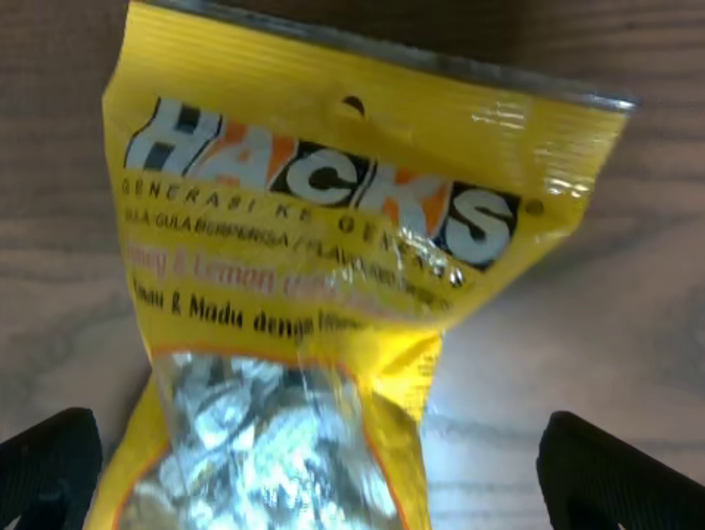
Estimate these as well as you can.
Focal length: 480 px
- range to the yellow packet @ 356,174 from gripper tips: 5 centimetres.
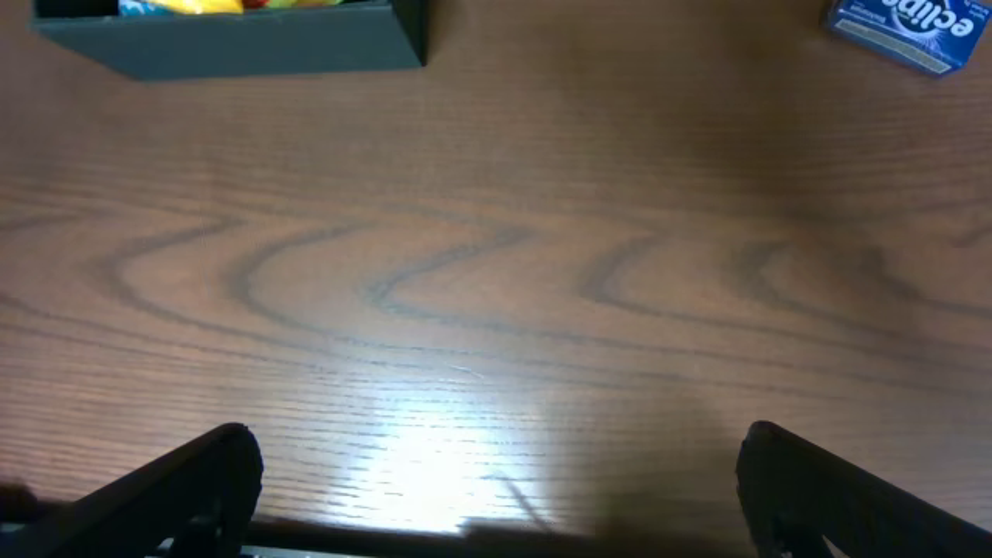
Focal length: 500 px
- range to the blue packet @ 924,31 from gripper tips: 36 centimetres.
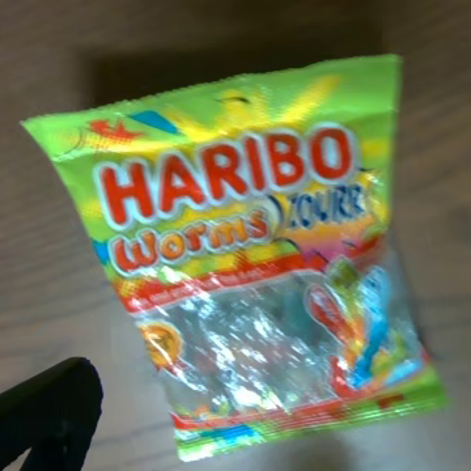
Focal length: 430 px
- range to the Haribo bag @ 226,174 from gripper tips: 10 centimetres.
